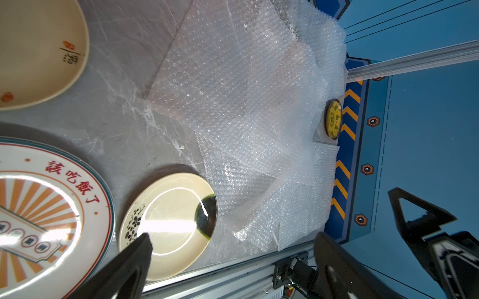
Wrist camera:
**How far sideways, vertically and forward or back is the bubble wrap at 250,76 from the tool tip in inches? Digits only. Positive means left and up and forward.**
[-1.4, +2.1, +12.7]

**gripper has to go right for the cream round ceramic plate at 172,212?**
no

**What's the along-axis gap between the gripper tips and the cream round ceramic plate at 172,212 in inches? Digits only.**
5.2

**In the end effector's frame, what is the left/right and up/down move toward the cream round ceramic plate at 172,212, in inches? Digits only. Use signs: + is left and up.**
[+3.9, -4.7]

